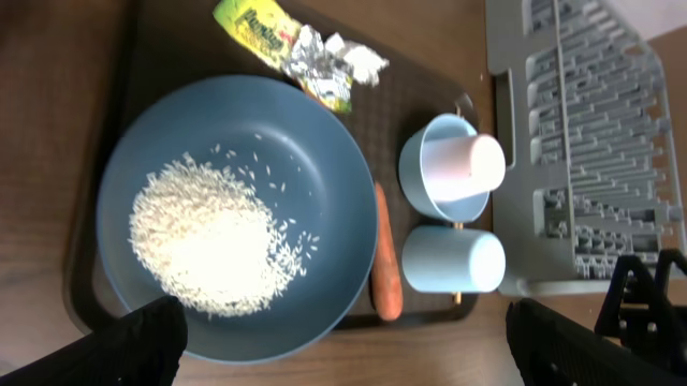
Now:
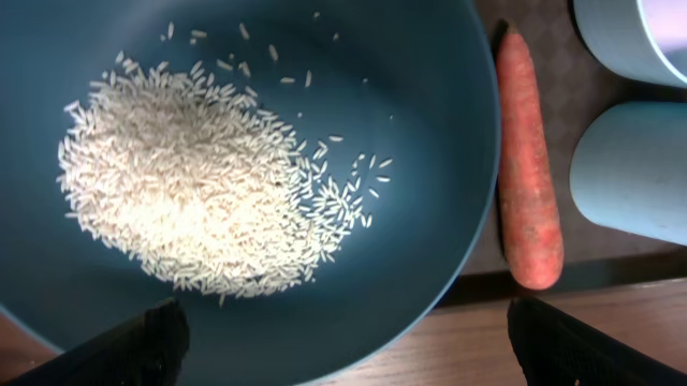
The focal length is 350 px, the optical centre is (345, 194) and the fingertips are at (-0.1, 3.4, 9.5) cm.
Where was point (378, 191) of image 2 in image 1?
[310, 254]
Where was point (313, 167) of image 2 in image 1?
[278, 235]
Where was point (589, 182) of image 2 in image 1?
[410, 264]
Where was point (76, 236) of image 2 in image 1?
[129, 255]
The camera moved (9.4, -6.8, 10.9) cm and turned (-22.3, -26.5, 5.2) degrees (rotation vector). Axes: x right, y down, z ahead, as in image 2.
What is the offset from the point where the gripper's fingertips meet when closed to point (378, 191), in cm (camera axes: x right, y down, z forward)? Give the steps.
Same point in image 1: (310, 254)
Lens distortion: small
Corrected for the turn = (310, 254) rotated by (22.3, 26.5, -5.2) degrees = (480, 108)
Disparity in x = 480 - 378 = 102 px
Pixels from centre = 480 - 345 = 135 px
Depth = (focal length * move right - pixels from centre * move ahead) / disparity = (350 * 9.4 - 135 * 10.9) / 102 = (3290 - 1471.5) / 102 = 1818.5 / 102 = 17.8 cm
Right of the camera = (x - centre x) * depth / focal length = (378 - 345) * 17.8 / 350 = 1.7 cm
Down from the camera = (y - centre y) * depth / focal length = (191 - 194) * 17.8 / 350 = -0.2 cm
Offset = (right, down, depth) - fingertips = (1.7, -0.2, 17.8) - (-0.1, 3.4, 9.5) = (1.8, -3.6, 8.3) cm
Between the fingers? no
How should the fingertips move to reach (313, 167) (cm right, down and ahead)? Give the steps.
Same point in image 1: (278, 235)
Lens distortion: small
Corrected for the turn = (278, 235) rotated by (22.3, 26.5, -5.2) degrees = (443, 92)
Disparity in x = 443 - 313 = 130 px
Pixels from centre = 443 - 345 = 98 px
Depth = (focal length * move right - pixels from centre * move ahead) / disparity = (350 * 9.4 - 98 * 10.9) / 130 = (3290 - 1068.2) / 130 = 2221.8 / 130 = 17.1 cm
Right of the camera = (x - centre x) * depth / focal length = (313 - 345) * 17.1 / 350 = -1.6 cm
Down from the camera = (y - centre y) * depth / focal length = (167 - 194) * 17.1 / 350 = -1.3 cm
Offset = (right, down, depth) - fingertips = (-1.6, -1.3, 17.1) - (-0.1, 3.4, 9.5) = (-1.5, -4.7, 7.6) cm
Between the fingers? no
